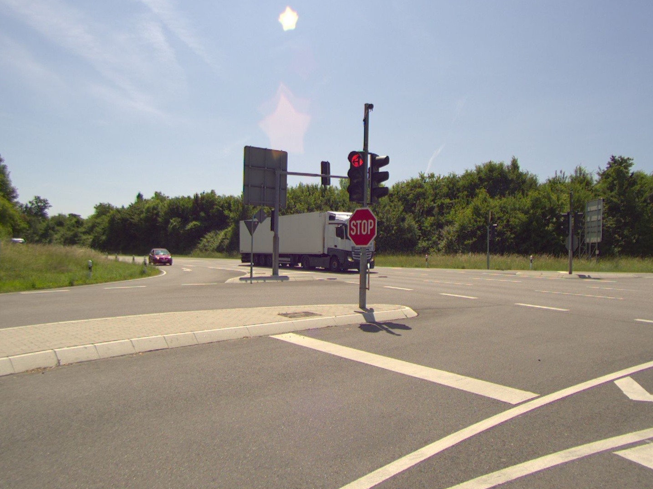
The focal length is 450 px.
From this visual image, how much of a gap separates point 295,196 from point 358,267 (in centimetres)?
3580

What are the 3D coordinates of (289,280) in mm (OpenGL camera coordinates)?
(-1667, -1521, -19841)

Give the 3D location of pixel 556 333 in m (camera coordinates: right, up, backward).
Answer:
(4.17, -1.55, -8.30)

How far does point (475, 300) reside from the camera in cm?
1314

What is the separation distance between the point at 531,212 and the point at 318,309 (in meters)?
46.5

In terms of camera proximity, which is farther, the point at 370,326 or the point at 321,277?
the point at 321,277

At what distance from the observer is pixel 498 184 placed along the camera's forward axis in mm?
58806

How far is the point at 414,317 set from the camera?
31.8ft

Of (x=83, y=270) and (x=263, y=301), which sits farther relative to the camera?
(x=83, y=270)

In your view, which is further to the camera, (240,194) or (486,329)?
(240,194)

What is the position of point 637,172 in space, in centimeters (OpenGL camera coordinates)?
(3479, 774, -5191)

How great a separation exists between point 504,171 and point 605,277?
40.1 metres

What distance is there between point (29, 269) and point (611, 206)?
5454 cm

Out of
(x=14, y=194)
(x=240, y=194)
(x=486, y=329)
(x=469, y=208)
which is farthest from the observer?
(x=14, y=194)

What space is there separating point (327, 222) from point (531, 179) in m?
36.5

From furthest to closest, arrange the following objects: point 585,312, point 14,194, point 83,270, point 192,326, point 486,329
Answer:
point 14,194 > point 83,270 > point 585,312 > point 486,329 > point 192,326

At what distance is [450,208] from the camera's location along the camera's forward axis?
55729 mm

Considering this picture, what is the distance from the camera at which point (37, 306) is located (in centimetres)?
1060

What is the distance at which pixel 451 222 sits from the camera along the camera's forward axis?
54.7 m

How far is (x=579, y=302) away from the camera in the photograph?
12866 millimetres

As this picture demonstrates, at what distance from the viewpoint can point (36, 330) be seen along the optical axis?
23.2 ft

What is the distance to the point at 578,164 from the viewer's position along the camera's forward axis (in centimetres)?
5438

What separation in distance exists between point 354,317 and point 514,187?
5346 centimetres
